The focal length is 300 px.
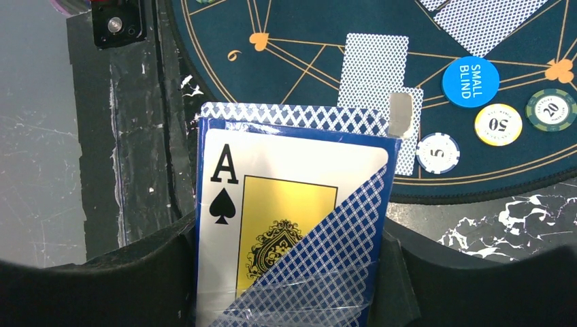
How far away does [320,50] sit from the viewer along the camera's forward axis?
12.44 inches

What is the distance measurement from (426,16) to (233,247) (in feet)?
1.01

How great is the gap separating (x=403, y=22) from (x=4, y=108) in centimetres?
51.9

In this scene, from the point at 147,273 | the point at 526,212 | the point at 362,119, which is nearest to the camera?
the point at 147,273

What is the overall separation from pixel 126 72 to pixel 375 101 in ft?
1.00

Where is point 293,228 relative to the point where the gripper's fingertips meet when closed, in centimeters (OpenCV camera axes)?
(0.3, 0.2, -5.1)

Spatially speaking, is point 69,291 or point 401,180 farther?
point 401,180

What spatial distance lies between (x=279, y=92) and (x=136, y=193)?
210 mm

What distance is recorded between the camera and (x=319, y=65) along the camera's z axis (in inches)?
12.40

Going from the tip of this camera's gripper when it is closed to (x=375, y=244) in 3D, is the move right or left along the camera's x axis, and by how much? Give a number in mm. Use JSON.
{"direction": "right", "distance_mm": 30}

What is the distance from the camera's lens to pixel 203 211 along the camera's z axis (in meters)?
0.10

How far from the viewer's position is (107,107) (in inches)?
14.46

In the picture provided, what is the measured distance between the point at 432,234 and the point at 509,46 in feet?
0.64

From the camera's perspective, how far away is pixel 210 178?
99mm

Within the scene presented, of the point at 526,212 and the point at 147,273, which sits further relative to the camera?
the point at 526,212

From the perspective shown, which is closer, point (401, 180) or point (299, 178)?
point (299, 178)

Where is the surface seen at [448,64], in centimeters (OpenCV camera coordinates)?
(15.8, -10.1, 29.0)

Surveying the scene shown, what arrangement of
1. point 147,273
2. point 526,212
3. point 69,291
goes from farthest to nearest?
point 526,212 → point 147,273 → point 69,291

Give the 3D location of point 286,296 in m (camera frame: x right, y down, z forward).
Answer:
(-0.001, 0.045, 0.101)

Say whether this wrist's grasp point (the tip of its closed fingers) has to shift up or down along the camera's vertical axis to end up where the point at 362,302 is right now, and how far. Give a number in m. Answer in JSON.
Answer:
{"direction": "down", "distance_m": 0.027}

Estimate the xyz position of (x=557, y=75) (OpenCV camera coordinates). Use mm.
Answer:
(249, -85, 271)

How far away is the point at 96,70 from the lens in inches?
14.74

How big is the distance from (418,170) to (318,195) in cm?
22.5

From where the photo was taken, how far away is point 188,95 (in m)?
0.35

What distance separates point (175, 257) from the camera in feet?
0.28

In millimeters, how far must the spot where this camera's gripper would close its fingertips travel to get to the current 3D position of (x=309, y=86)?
198

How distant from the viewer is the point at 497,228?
10.86 inches
